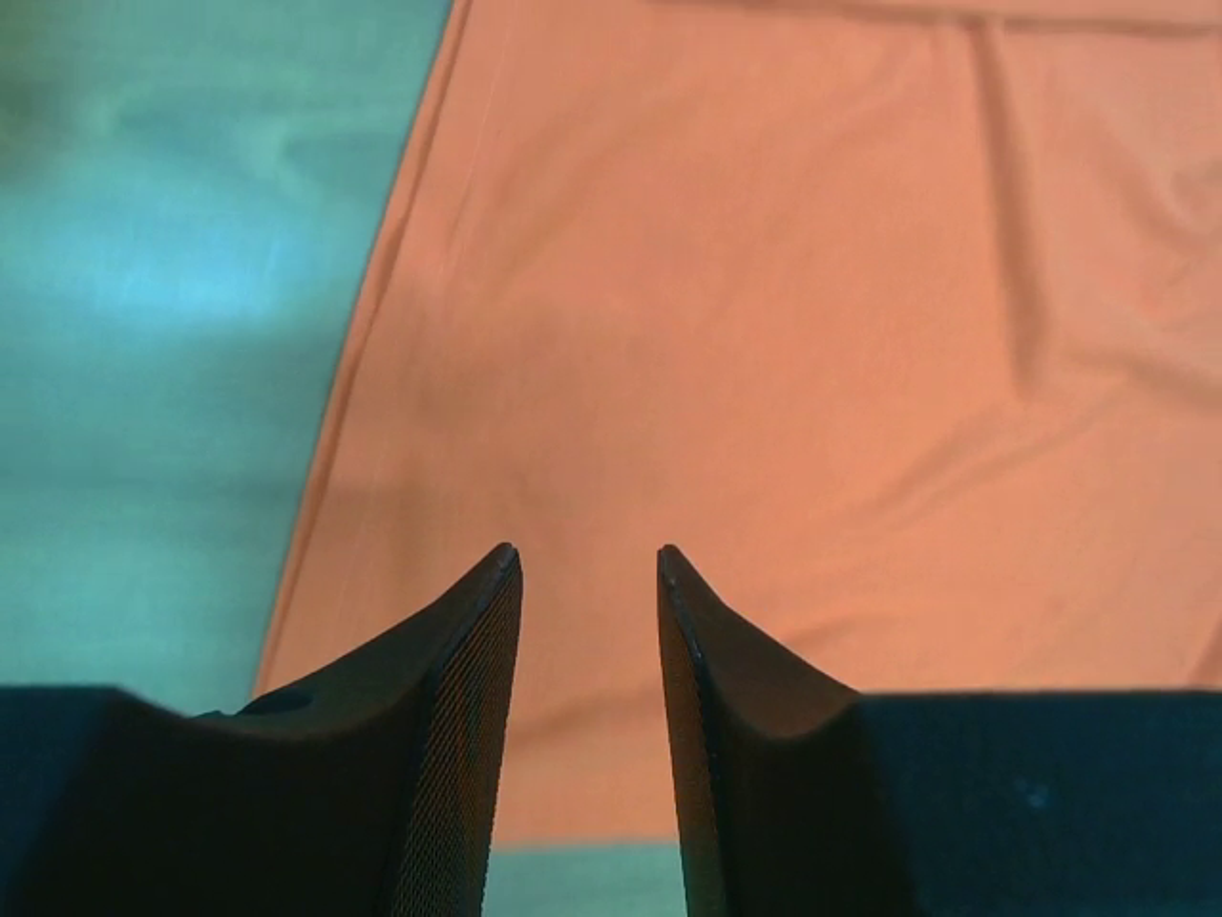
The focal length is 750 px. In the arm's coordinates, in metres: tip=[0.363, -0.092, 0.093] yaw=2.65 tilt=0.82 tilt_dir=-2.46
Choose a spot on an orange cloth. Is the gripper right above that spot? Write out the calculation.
Orange cloth: at (829, 297)
Where the gripper would land: (495, 500)
Error right in the picture ≈ 0.113 m
Error up in the picture ≈ 0.062 m
Picture right, in the arm's axes = (cos(yaw), sin(yaw)) = (cos(2.65), sin(2.65)) = (-0.882, 0.472)
Picture up, in the arm's axes = (-sin(yaw), cos(yaw)) = (-0.472, -0.882)
Move = error right × picture right + error up × picture up = 0.113 × (-0.882, 0.472) + 0.062 × (-0.472, -0.882) = (-0.129, -0.001) m
New position = tip + move = (0.363, -0.092) + (-0.129, -0.001) = (0.234, -0.093) m
Length of the move = √((-0.129)² + (-0.001)²) = 0.129 m
Lined up (within 0.02 m)? 0.129 ≥ 0.02, so no
